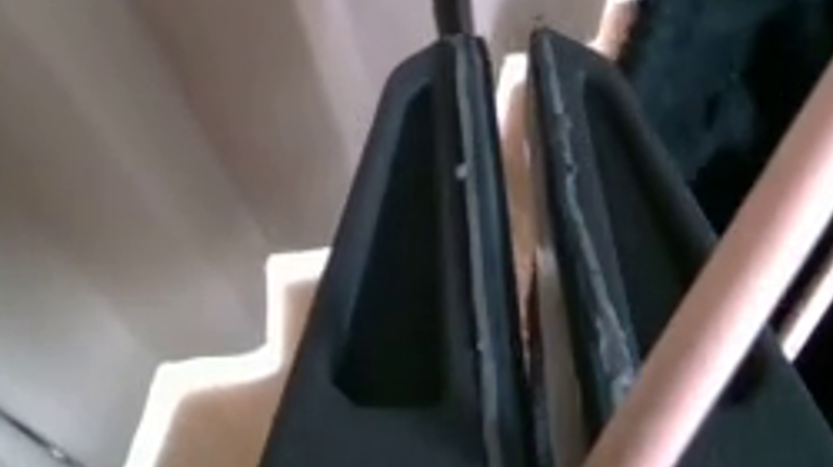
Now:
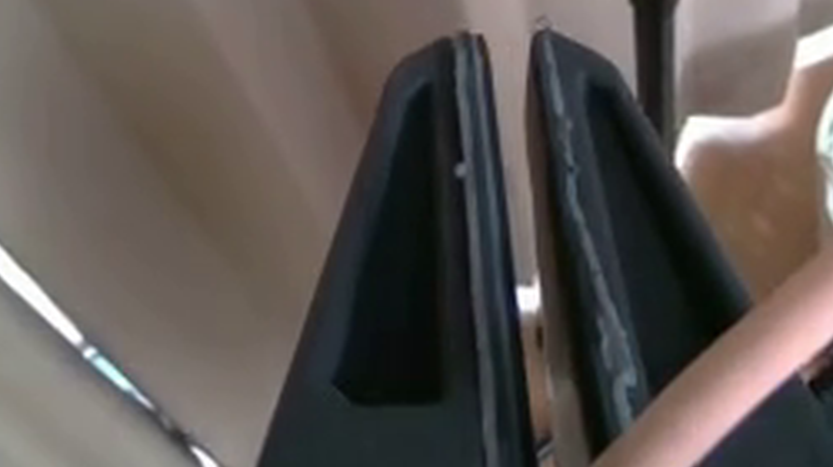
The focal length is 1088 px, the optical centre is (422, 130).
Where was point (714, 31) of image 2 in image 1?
out of view
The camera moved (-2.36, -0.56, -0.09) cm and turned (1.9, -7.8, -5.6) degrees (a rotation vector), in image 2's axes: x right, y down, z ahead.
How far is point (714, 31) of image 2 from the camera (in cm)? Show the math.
In image 1: out of view, so can't triangulate
Depth by eye ≈ 119.1 cm
